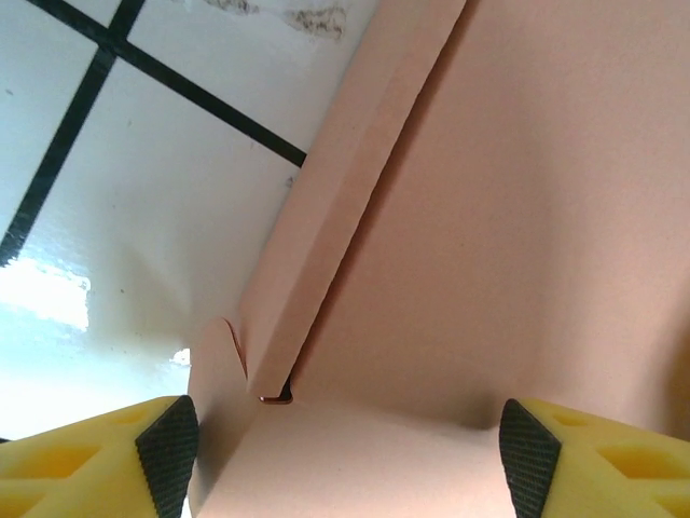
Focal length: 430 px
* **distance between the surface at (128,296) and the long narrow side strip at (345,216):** 6.1 cm
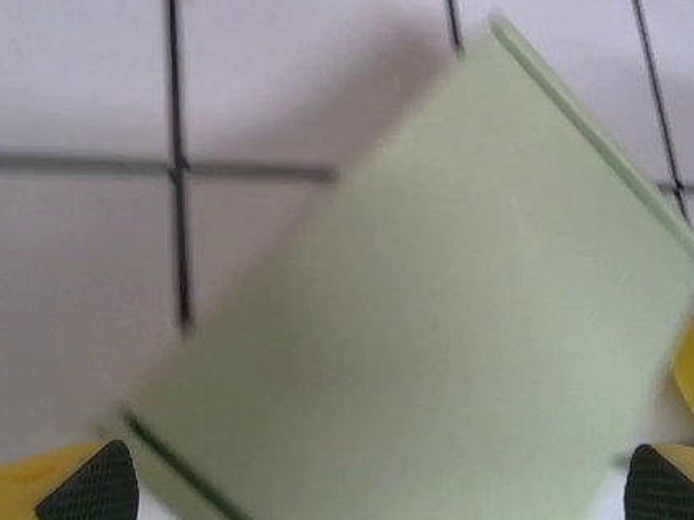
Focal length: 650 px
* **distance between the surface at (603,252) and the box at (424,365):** 6.8 cm
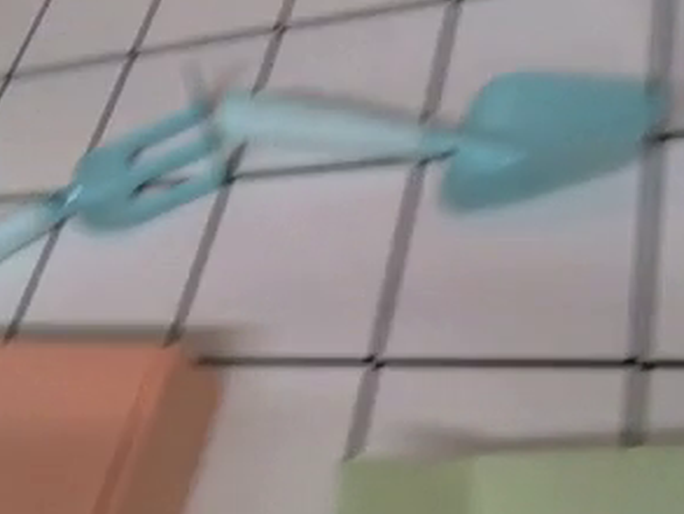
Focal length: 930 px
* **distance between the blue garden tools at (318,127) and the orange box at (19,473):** 18.9 cm
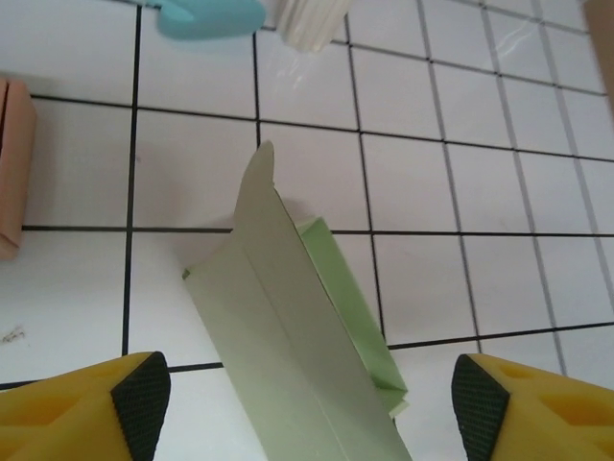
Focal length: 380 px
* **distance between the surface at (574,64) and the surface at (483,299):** 38.4 cm
